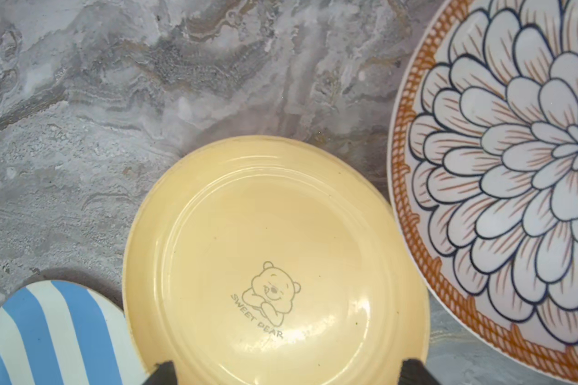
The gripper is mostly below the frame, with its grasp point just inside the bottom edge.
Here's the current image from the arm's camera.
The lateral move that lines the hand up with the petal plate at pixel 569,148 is 15.1 centimeters to the right.
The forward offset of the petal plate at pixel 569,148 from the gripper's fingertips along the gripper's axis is 9.9 centimeters.
